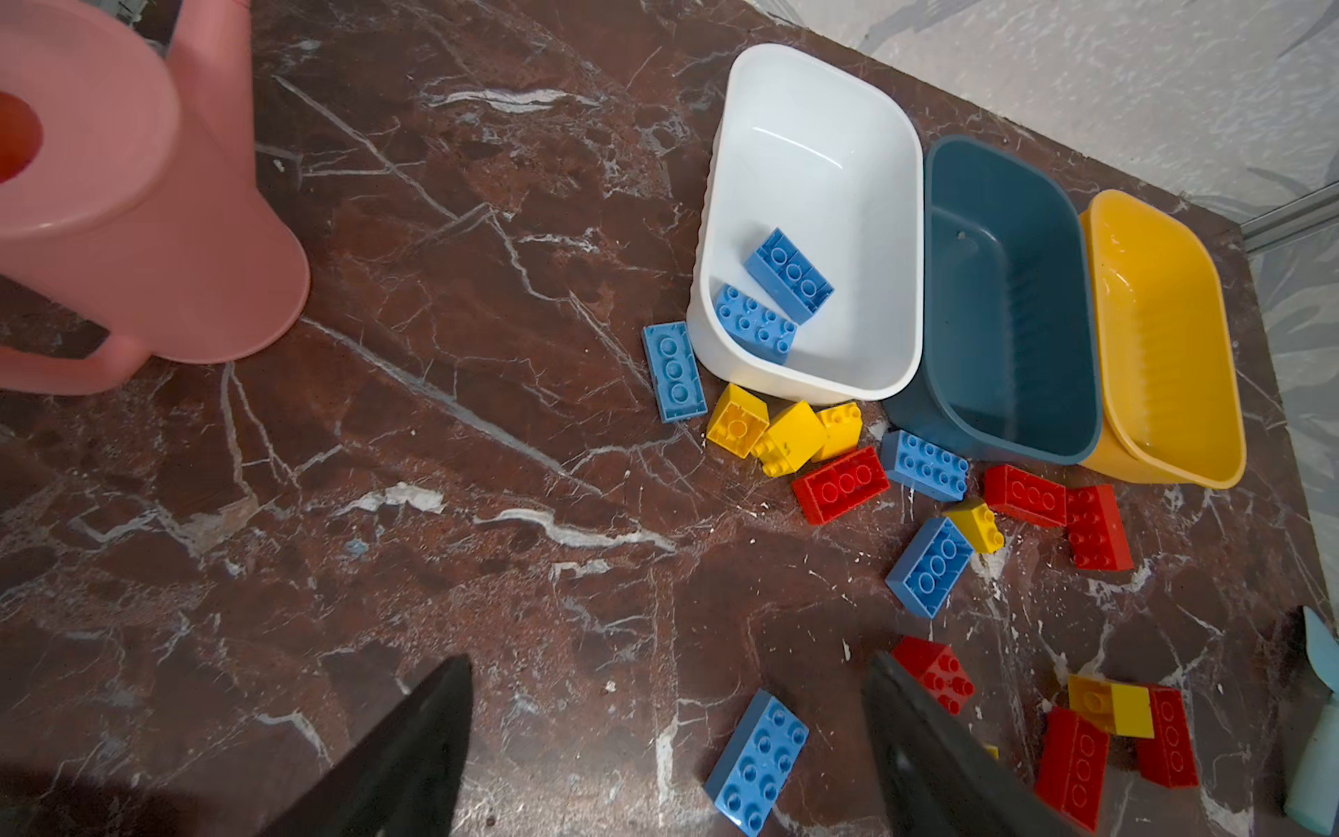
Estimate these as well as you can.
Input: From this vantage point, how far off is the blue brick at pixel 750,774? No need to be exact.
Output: 27 cm
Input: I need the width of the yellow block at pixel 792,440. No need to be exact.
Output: 5 cm
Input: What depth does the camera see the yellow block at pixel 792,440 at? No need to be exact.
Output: 32 cm
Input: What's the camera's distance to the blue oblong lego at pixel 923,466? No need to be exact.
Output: 35 cm
